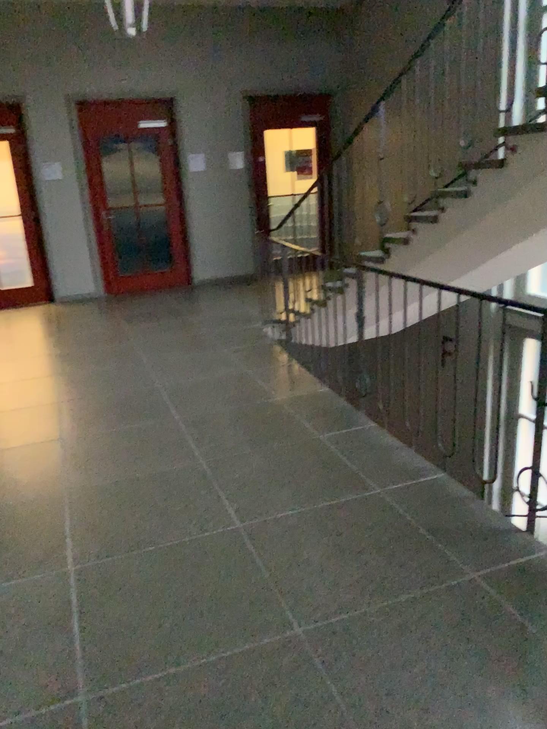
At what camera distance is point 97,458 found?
10.8 feet

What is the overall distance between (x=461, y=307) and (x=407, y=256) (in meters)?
1.68

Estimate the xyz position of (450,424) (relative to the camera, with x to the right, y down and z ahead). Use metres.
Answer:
(0.83, 0.32, 2.83)

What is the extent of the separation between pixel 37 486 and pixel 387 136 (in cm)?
314

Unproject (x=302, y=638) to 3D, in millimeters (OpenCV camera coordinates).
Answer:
(96, 907, 1947)

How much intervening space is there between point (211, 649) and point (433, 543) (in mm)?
981

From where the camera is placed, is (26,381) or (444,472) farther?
(26,381)

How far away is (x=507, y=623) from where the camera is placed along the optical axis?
6.45ft

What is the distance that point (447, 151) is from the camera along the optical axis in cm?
364

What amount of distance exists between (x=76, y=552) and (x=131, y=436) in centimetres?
115

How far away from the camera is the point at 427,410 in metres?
2.99

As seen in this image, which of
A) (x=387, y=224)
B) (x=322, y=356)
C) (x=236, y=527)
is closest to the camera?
(x=236, y=527)

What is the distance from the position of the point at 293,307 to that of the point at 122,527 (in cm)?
224

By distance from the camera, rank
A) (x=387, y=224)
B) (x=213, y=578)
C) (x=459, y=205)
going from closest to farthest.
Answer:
(x=213, y=578) → (x=459, y=205) → (x=387, y=224)

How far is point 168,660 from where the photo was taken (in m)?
1.89

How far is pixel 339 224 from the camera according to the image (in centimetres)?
482

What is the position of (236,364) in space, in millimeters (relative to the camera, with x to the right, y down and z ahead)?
(-282, 63, 4750)

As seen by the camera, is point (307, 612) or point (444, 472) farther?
point (444, 472)

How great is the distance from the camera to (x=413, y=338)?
3092 mm

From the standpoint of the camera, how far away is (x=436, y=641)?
6.26 feet

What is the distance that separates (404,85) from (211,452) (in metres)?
2.67

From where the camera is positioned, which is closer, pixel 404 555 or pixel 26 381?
pixel 404 555

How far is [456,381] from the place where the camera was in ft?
9.09
